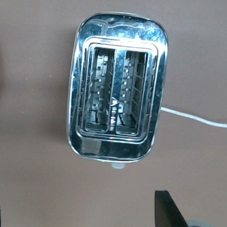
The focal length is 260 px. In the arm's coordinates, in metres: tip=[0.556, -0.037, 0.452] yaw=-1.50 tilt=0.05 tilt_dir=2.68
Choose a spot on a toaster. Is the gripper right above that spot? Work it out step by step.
Toaster: at (117, 96)
Where the gripper would land: (91, 108)
Error right in the image ≈ 0.045 m
Error up in the image ≈ 0.023 m
Image right, in the arm's axes = (cos(yaw), sin(yaw)) = (cos(-1.50), sin(-1.50)) = (0.071, -0.997)
Image up, in the arm's axes = (-sin(yaw), cos(yaw)) = (0.997, 0.071)
Move = error right * image right + error up * image up = 0.045 * (0.071, -0.997) + 0.023 * (0.997, 0.071) = (0.026, -0.043) m
Goal = tip + move = (0.556, -0.037) + (0.026, -0.043) = (0.582, -0.080) m
Distance to move = sqrt(0.026^2 + (-0.043)^2) = 0.050 m
Lined up (within 0.02 m)? 0.050 >= 0.02, so no
